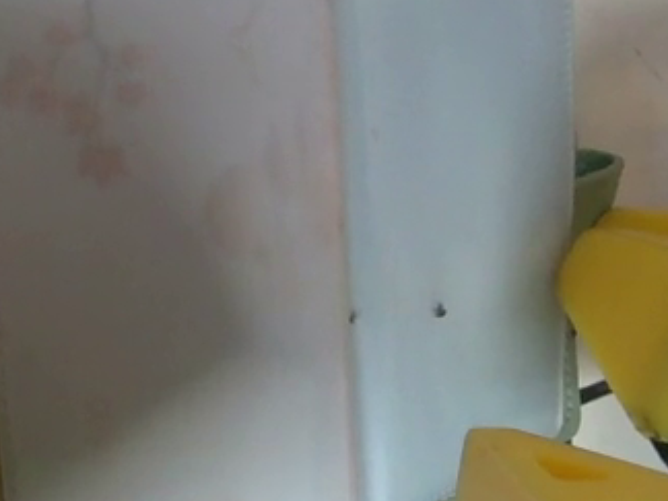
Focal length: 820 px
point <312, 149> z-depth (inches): 4.7
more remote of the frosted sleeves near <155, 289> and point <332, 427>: point <332, 427>
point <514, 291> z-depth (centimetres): 16.2
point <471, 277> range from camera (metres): 0.153
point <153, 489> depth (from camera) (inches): 4.2
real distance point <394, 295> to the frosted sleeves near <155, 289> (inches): 1.9
